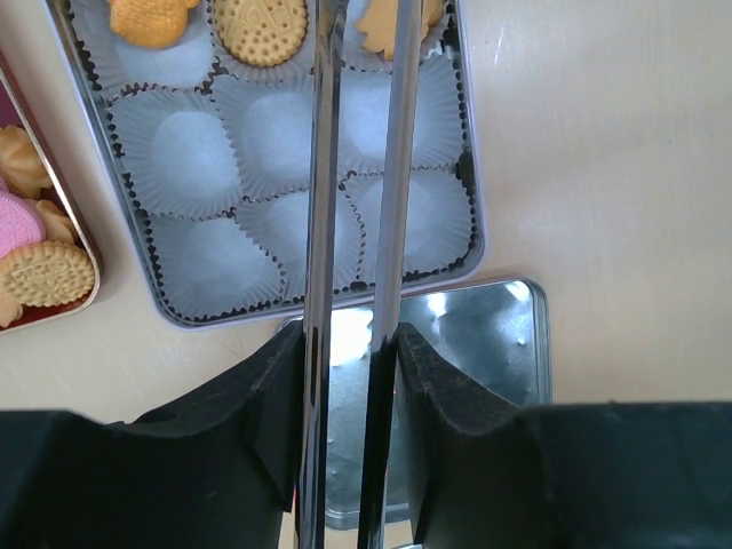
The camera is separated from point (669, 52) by 0.262 m.
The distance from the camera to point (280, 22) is 0.227 m.
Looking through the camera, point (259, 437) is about 0.086 m away.
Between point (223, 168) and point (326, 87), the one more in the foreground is point (326, 87).
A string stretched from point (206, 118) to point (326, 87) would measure 0.140 m.
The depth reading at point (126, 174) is 0.228 m.
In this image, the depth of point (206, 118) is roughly 0.250 m.
